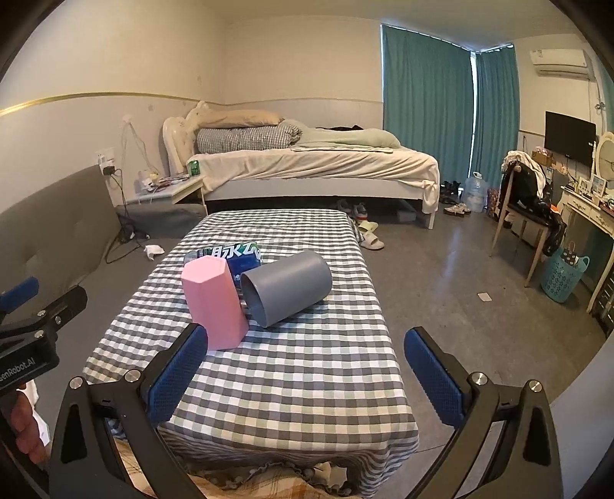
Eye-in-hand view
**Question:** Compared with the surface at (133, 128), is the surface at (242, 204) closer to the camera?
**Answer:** no

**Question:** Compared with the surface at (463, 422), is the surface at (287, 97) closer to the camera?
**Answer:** no

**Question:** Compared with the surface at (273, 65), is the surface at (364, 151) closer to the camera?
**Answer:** yes

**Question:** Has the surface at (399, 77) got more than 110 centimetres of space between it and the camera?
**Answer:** yes

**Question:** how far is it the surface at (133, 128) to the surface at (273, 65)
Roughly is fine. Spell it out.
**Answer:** two hundred twenty-five centimetres

